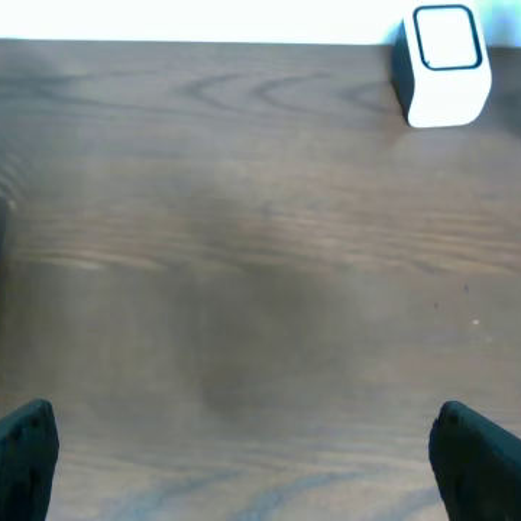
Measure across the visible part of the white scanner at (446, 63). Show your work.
Actual size ≈ 10.5 cm
Endpoints: (392, 63), (488, 63)
Size in pixels = 488 - 392 = 96 px
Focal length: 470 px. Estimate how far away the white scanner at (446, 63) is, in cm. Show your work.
Distance = focal length · actual size / size in pixels = 470 · 10.5 / 96 = 51.4 cm
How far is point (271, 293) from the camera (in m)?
0.452
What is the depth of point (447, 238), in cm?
48.3
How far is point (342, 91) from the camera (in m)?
0.586
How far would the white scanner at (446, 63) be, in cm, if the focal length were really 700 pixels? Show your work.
Distance = focal length · actual size / size in pixels = 700 · 10.5 / 96 = 76.6 cm
